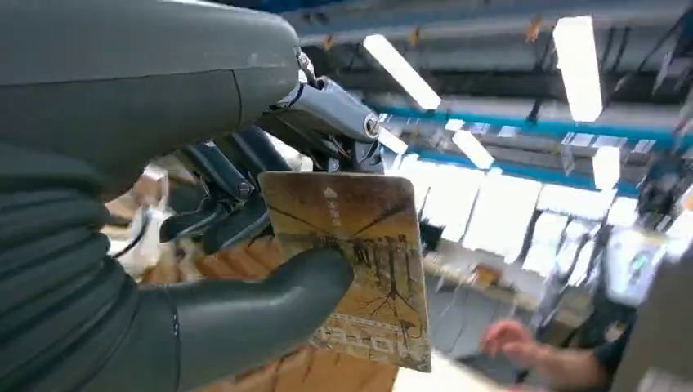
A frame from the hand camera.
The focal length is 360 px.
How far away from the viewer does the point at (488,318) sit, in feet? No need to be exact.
8 ft
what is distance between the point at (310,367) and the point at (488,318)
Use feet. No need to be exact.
8 ft
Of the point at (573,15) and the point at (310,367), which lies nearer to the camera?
the point at (310,367)
